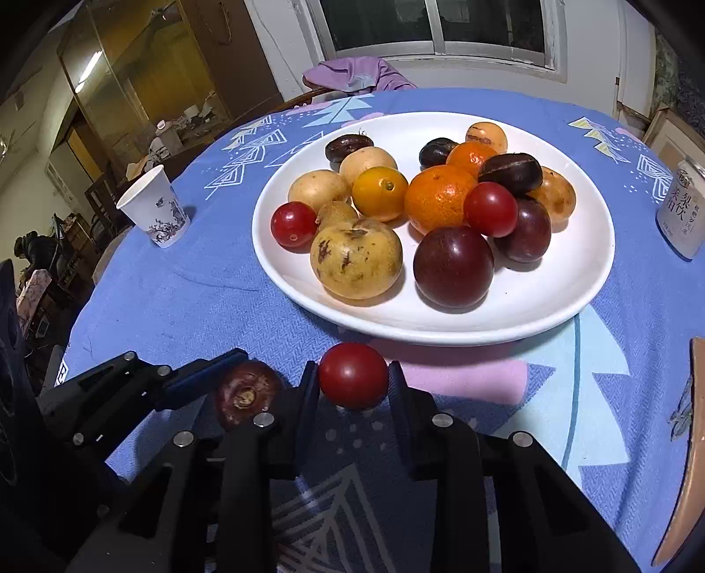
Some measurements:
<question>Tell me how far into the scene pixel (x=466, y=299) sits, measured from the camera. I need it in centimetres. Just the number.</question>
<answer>11.7</answer>
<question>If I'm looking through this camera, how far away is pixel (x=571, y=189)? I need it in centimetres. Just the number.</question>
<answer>12.3</answer>
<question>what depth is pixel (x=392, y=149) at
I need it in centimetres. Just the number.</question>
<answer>23.4</answer>
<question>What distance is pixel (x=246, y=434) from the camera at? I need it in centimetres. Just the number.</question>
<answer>7.0</answer>
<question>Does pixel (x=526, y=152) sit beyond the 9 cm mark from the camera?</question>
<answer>Yes.</answer>
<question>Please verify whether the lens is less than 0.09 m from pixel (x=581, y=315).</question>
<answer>No.</answer>
